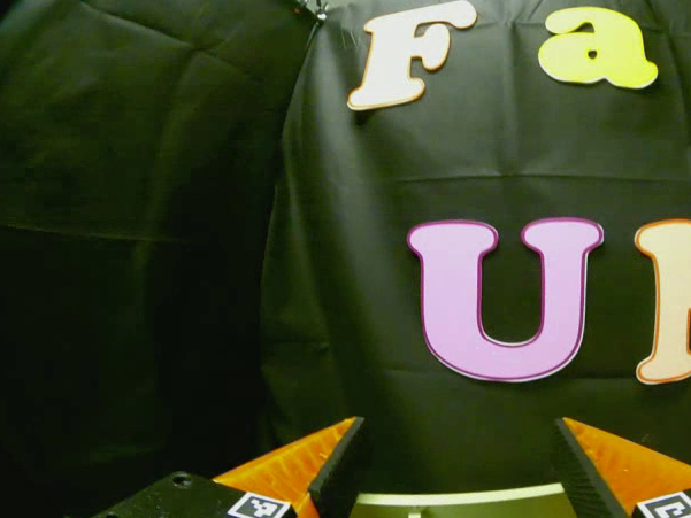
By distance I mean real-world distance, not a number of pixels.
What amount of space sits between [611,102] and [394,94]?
409 millimetres

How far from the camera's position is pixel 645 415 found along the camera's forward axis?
1.264 ft

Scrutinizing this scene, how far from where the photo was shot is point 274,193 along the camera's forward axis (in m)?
0.77

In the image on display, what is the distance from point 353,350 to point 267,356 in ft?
0.68

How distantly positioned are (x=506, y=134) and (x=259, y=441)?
0.87 metres

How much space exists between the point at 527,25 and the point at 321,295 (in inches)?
29.11

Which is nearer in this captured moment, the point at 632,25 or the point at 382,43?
the point at 632,25

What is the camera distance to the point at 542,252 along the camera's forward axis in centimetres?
48.9

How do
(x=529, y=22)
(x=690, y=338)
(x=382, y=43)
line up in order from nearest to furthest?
1. (x=690, y=338)
2. (x=529, y=22)
3. (x=382, y=43)

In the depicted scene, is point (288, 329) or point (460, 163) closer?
point (460, 163)

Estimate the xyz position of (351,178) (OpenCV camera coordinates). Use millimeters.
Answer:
(6, -172, 681)

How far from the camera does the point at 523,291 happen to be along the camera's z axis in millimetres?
508

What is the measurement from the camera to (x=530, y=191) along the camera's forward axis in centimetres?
50.3

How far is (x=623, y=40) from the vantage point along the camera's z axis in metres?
0.40

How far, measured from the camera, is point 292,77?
0.76m

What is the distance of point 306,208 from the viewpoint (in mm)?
738

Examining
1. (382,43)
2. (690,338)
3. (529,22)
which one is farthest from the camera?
(382,43)

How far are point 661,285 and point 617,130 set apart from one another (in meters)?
0.30

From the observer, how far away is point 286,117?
76.3cm

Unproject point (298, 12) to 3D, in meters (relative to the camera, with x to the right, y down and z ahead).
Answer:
(-0.184, -0.677, 0.714)

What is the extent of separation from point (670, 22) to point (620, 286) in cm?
62.3

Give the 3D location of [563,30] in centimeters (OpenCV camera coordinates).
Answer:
(36.9, -50.5, 46.8)

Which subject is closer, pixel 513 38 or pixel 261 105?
pixel 513 38
